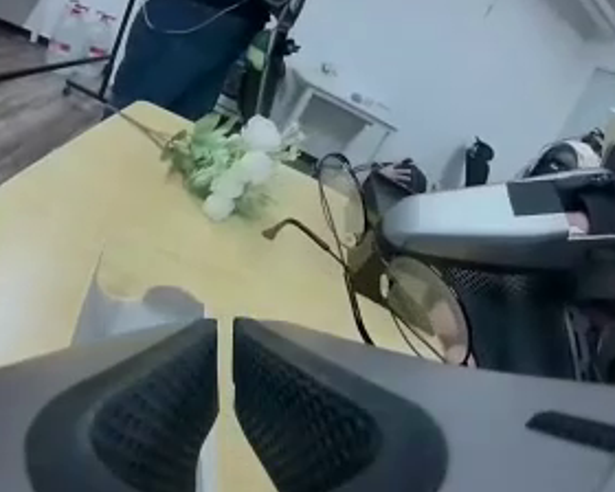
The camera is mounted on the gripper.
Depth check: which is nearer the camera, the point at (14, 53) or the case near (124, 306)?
The case near (124, 306).
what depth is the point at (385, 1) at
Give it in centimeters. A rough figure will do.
257 centimeters.
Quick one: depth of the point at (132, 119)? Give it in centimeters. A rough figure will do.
48 centimeters.
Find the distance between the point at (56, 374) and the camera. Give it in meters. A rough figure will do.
0.07 meters.
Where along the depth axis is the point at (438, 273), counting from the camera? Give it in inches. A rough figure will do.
6 inches.
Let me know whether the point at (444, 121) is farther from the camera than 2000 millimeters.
Yes.
